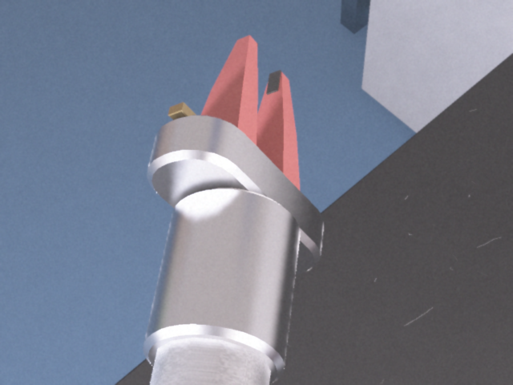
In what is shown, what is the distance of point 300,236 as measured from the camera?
478mm

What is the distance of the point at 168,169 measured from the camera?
0.445 m

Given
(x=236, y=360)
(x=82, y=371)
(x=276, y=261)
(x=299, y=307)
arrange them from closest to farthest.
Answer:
(x=236, y=360) < (x=276, y=261) < (x=299, y=307) < (x=82, y=371)

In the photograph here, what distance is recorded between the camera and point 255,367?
1.346 ft

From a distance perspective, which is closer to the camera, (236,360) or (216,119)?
(236,360)

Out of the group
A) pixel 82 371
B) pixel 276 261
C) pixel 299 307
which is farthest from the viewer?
pixel 82 371

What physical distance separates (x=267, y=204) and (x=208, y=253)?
40 millimetres

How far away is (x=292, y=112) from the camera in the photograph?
53.4 centimetres

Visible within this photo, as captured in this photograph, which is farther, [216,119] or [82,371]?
[82,371]

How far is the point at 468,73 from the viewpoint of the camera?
1.557 m

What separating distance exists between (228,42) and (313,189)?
38.6cm

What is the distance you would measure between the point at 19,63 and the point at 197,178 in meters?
1.568

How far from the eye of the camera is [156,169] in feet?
1.463

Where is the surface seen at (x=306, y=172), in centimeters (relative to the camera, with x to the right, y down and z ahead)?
(9.3, -3.8, 177.3)

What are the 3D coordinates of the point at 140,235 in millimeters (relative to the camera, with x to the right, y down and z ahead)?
(-208, 77, 1716)

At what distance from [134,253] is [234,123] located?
1.252 m

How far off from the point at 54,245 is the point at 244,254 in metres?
1.335

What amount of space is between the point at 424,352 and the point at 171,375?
0.375 m

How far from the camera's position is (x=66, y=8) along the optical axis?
2000 mm

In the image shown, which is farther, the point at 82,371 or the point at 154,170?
the point at 82,371

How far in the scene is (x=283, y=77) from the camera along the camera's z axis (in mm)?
544

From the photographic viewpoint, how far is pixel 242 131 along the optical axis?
1.544 ft

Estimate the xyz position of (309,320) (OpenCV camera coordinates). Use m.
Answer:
(0.042, 0.101, 0.752)
